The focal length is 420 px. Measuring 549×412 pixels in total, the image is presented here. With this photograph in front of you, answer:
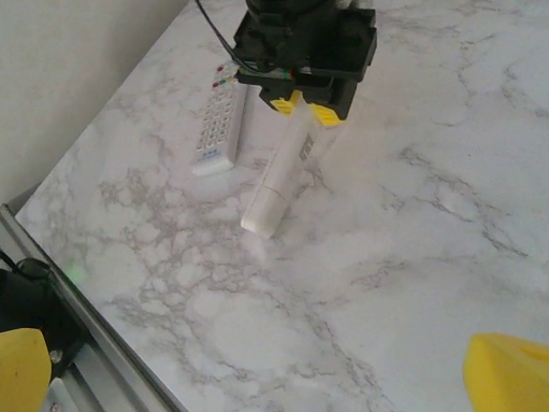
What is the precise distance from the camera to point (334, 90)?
0.306 meters

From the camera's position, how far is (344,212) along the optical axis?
35.0 centimetres

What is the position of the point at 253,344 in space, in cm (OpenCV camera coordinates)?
(-1.7, 10.6, 32.8)

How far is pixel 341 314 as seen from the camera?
1.005 feet

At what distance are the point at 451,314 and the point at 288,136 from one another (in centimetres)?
17.4

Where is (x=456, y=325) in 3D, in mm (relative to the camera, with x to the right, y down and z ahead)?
(111, 73, 266)

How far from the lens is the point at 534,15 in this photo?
1.174ft

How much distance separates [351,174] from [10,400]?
0.316 meters

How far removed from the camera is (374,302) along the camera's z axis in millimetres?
299

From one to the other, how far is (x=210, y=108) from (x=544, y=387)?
0.461m

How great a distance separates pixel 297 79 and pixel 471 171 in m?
0.144

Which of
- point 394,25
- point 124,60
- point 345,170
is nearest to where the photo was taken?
point 345,170

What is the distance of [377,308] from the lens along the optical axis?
296 millimetres

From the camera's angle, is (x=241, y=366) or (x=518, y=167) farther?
(x=241, y=366)

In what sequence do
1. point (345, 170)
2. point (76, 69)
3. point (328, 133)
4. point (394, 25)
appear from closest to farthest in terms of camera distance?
point (345, 170), point (328, 133), point (394, 25), point (76, 69)

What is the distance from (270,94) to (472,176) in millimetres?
160

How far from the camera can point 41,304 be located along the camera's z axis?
0.452 meters

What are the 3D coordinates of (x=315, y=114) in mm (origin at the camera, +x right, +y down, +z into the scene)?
(33, -74, 340)

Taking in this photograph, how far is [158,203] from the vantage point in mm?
481

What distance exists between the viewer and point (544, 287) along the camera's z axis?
0.254m

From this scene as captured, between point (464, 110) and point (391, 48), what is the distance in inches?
4.64

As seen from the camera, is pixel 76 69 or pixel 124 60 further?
pixel 124 60

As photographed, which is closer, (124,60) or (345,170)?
(345,170)
